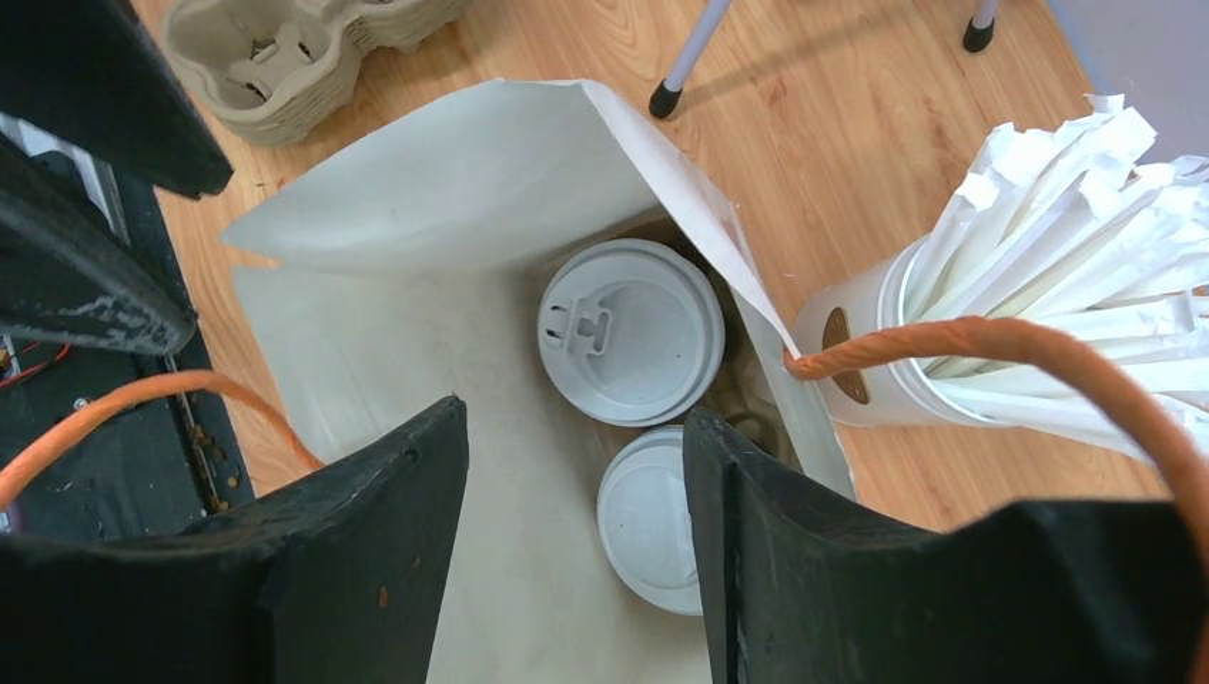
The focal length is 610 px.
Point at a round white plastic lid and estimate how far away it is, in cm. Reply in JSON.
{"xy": [632, 335], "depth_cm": 27.8}
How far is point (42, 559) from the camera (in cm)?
4.0
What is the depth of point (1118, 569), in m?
0.032
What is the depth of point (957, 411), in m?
0.292
